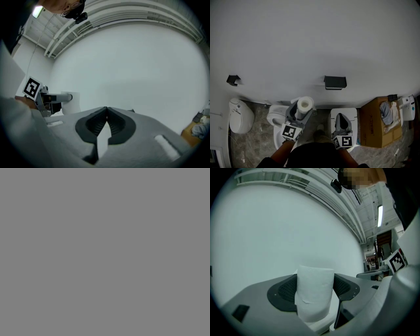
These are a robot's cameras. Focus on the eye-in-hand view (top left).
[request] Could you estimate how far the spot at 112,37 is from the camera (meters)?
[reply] roughly 0.60 meters
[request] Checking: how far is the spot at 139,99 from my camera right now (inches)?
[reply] roughly 14 inches
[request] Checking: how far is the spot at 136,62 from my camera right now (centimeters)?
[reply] roughly 41 centimeters
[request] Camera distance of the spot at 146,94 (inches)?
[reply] roughly 13 inches
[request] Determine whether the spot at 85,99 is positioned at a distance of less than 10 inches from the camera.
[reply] no
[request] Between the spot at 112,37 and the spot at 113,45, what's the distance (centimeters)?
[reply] roughly 23 centimeters
